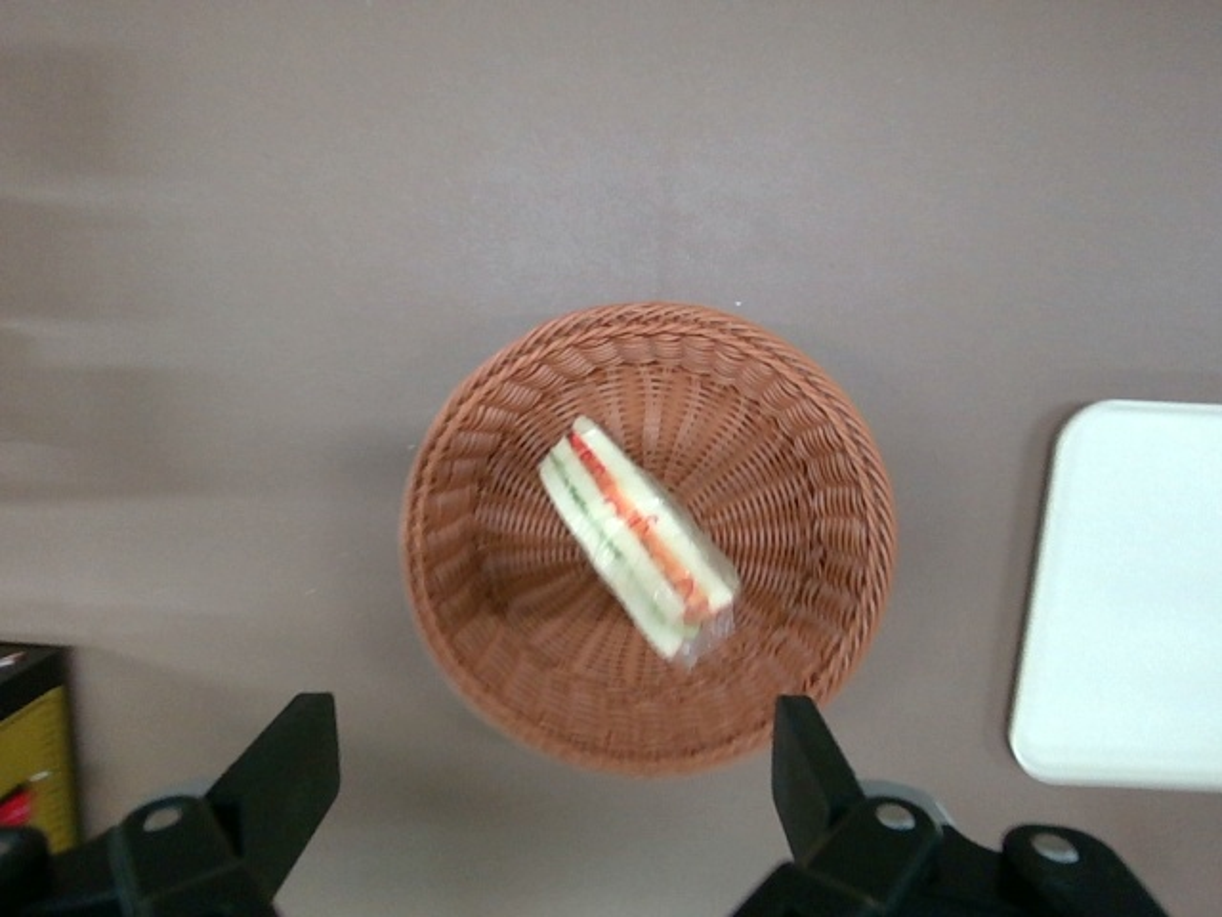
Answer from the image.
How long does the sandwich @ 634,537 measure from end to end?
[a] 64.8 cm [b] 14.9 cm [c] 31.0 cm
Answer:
[b]
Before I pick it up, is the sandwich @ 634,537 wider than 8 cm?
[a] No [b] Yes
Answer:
[a]
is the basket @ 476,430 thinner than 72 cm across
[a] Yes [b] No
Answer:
[a]
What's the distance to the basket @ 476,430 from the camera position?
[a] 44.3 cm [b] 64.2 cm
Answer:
[a]
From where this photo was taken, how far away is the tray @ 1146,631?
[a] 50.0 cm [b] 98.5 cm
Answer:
[a]
